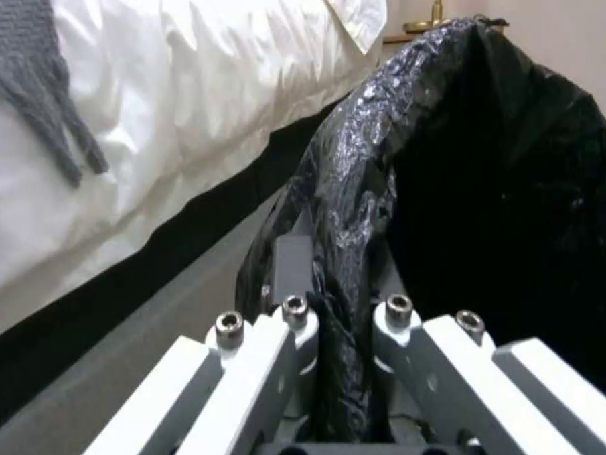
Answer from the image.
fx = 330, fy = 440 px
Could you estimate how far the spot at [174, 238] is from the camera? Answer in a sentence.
The spot at [174, 238] appears at a camera distance of 490 millimetres.
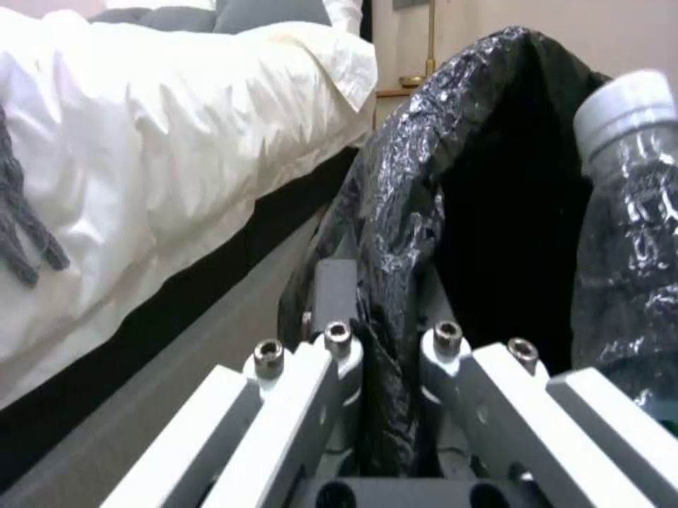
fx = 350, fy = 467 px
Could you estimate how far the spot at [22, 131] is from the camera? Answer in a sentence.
The spot at [22, 131] appears at a camera distance of 336 millimetres.
